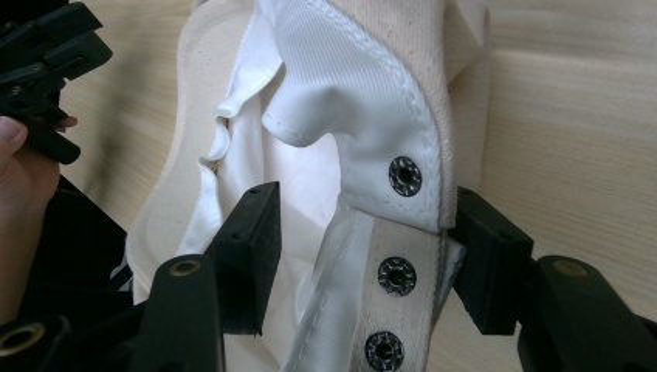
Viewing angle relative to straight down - 35°
